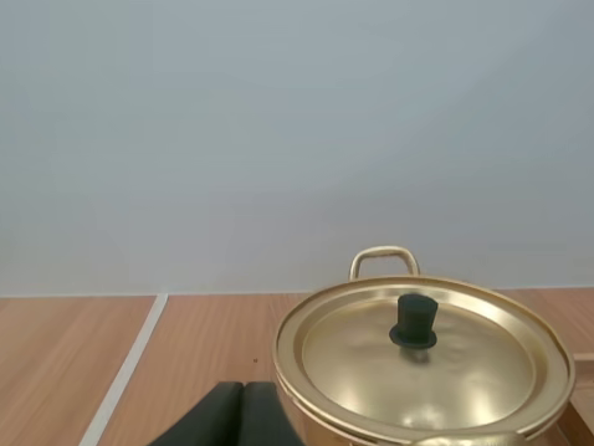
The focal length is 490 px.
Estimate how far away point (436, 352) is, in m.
0.274
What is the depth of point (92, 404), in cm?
35.4
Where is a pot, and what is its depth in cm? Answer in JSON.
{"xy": [421, 383], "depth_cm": 25.3}
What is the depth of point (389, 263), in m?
0.489
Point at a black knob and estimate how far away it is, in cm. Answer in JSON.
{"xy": [414, 333], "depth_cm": 27.6}
